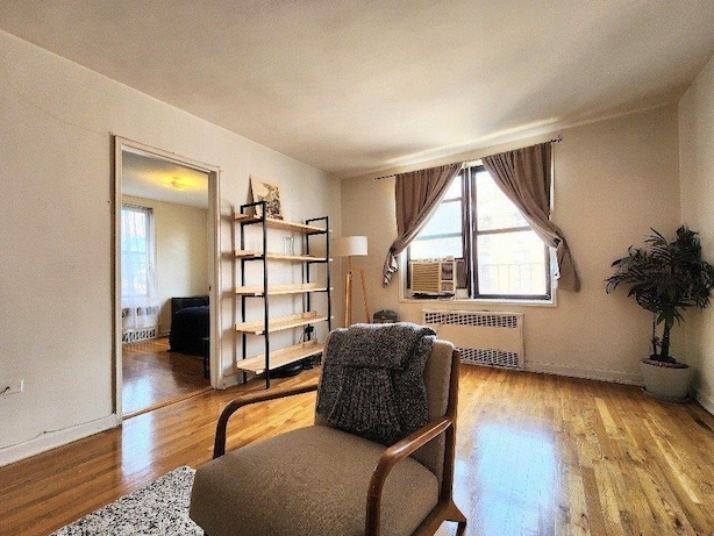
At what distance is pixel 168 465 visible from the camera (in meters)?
1.87

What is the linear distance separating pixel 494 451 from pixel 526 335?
1.96 meters

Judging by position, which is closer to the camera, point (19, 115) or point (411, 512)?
point (411, 512)

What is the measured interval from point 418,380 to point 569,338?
9.53ft

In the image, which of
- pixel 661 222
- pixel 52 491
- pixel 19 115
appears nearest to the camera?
pixel 52 491

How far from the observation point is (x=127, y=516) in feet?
4.73

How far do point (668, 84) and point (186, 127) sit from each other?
4.12 metres

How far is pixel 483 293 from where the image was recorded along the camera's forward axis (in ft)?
13.1

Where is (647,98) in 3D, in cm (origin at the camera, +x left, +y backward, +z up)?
(-254, -288, 149)

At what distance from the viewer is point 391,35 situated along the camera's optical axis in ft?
6.78

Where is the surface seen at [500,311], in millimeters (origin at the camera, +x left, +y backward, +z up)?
(-1653, -3744, -497)

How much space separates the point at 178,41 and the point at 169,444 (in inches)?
103

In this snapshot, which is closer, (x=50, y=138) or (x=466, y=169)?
(x=50, y=138)

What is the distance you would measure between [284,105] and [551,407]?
3395 millimetres

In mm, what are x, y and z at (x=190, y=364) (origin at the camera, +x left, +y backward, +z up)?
(2133, -4100, -1232)

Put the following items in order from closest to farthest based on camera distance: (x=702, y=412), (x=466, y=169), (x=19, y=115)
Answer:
(x=19, y=115), (x=702, y=412), (x=466, y=169)

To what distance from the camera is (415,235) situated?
4243 millimetres

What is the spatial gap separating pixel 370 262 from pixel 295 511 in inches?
153

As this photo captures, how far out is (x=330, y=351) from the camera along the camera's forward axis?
1517mm

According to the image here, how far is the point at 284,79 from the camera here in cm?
249

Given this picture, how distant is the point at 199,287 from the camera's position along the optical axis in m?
6.76

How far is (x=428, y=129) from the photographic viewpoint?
3.46 metres

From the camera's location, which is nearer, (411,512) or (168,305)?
(411,512)
